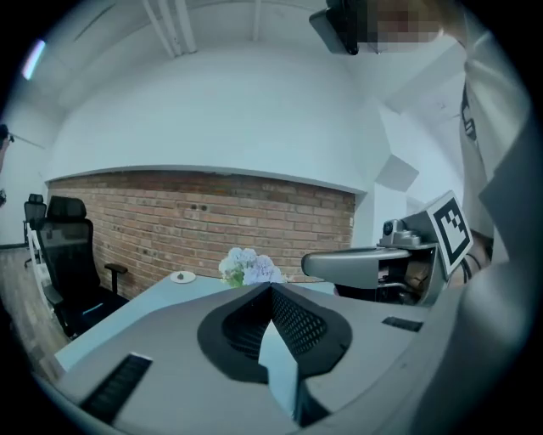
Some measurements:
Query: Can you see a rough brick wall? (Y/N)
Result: Y
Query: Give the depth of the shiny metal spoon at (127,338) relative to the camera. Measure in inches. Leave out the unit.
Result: Shiny metal spoon not visible
